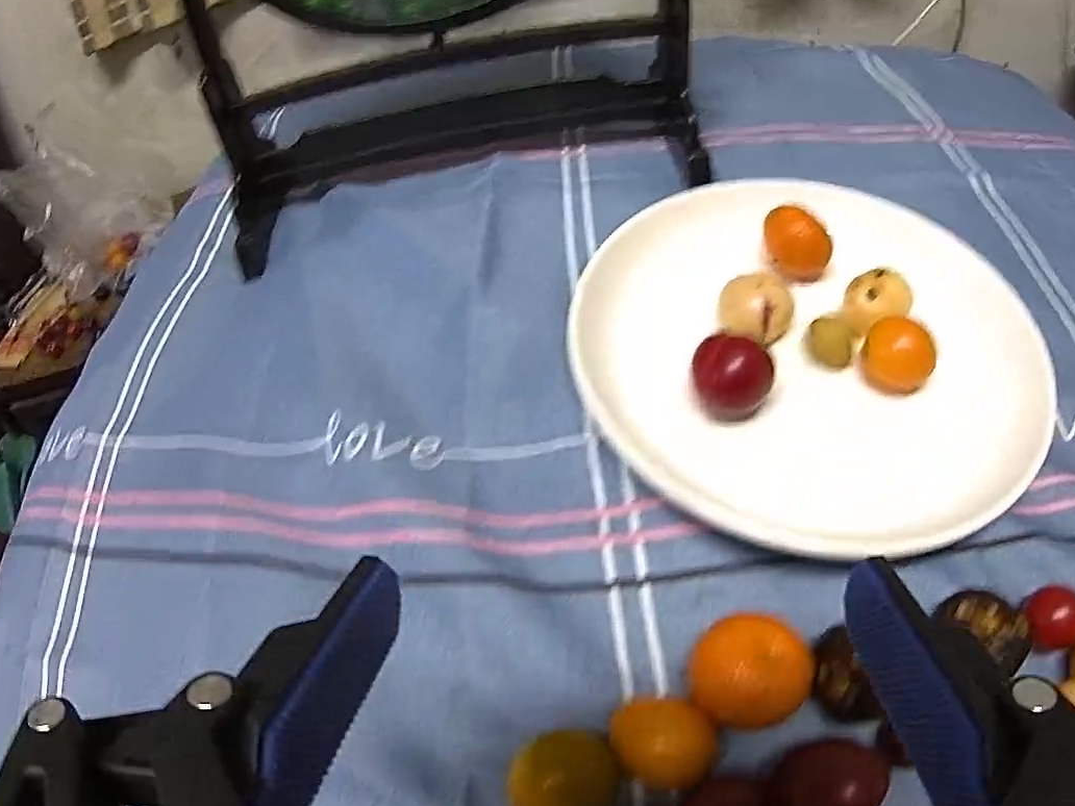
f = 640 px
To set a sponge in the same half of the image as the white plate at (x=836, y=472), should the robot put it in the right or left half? right
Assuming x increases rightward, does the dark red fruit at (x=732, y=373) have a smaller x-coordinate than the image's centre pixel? no
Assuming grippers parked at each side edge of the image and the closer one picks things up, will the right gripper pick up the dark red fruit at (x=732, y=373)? yes
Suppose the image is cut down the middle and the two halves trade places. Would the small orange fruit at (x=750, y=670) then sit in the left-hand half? yes
